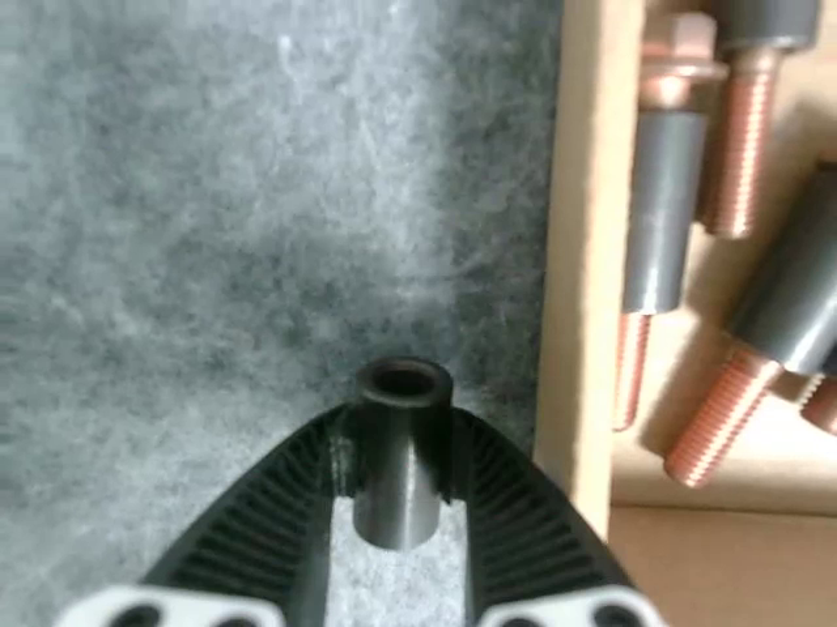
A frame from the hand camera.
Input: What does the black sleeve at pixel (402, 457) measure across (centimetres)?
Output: 1.9 centimetres
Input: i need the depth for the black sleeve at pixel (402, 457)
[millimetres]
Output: 108 millimetres
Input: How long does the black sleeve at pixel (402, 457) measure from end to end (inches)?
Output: 1.5 inches
